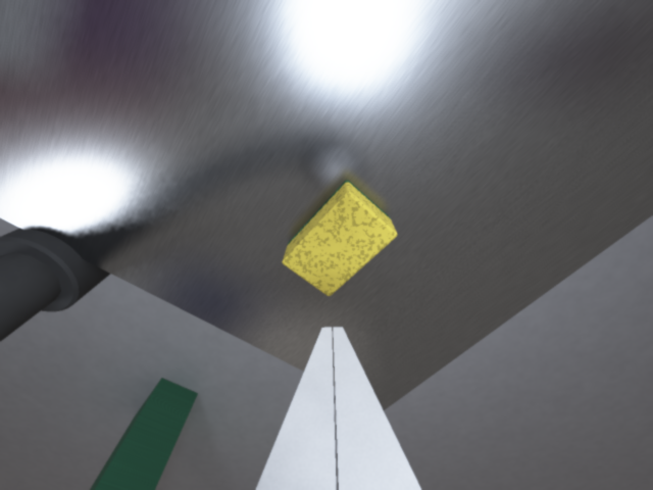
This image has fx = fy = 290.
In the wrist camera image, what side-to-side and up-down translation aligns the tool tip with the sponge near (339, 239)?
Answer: Right: 8 mm, then up: 7 mm
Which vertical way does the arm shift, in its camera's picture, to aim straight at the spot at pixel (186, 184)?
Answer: Up
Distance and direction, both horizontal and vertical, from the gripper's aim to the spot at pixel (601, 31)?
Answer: Right: 189 mm, then up: 153 mm
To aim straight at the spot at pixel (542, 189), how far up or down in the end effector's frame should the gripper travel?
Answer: Up: 39 mm
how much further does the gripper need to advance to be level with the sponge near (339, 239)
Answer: 100 mm
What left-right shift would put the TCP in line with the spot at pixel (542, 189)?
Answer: Right: 187 mm
